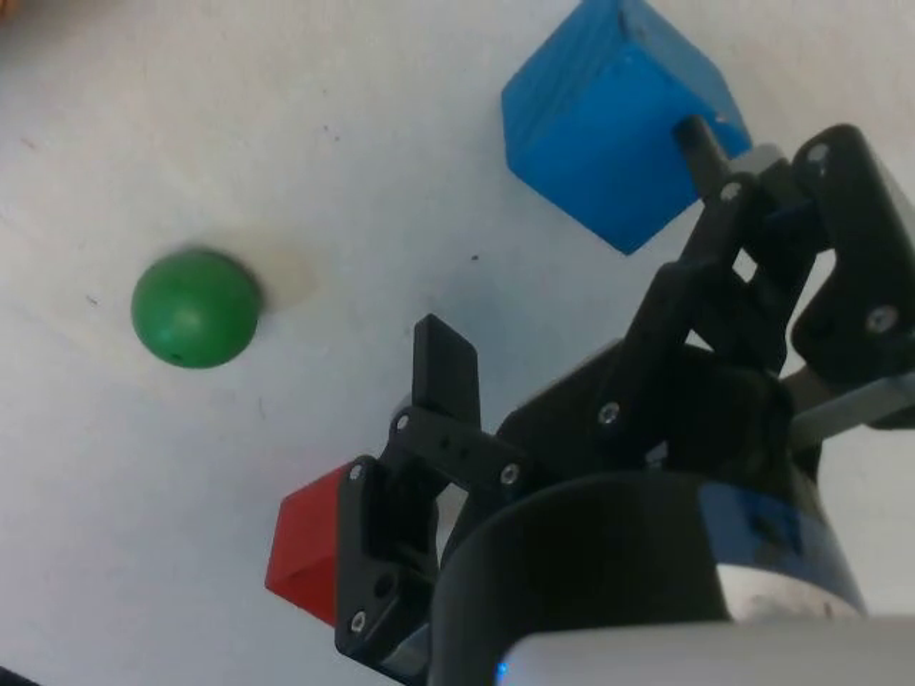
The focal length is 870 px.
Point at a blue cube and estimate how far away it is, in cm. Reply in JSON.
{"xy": [616, 123], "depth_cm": 23.6}
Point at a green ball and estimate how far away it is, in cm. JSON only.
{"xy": [198, 307], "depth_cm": 30.3}
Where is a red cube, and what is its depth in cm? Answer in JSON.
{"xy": [306, 556], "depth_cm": 39.4}
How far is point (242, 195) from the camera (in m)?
0.312
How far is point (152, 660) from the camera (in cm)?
55.7
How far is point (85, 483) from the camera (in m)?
0.430
